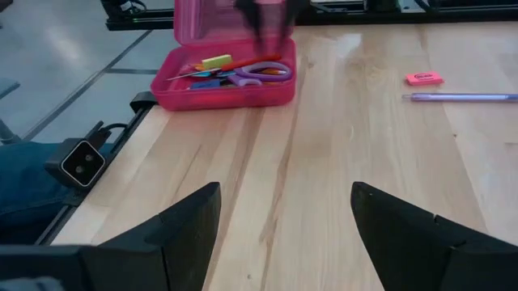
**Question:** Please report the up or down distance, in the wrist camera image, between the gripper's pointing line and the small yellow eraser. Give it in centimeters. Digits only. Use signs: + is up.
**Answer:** +3.3

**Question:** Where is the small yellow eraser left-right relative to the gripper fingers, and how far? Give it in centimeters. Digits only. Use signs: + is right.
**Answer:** -8.9

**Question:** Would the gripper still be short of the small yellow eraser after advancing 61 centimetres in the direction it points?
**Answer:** no

